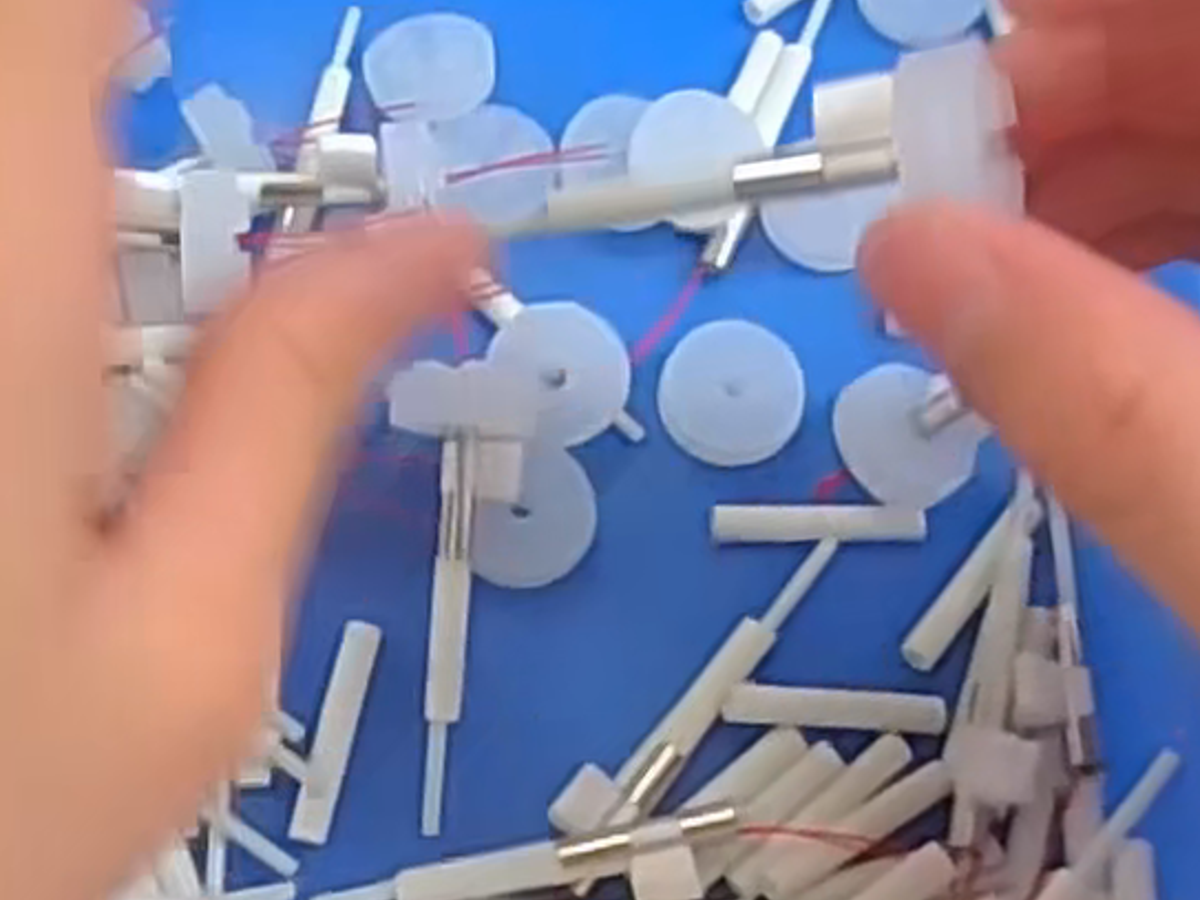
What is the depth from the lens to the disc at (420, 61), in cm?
26.4
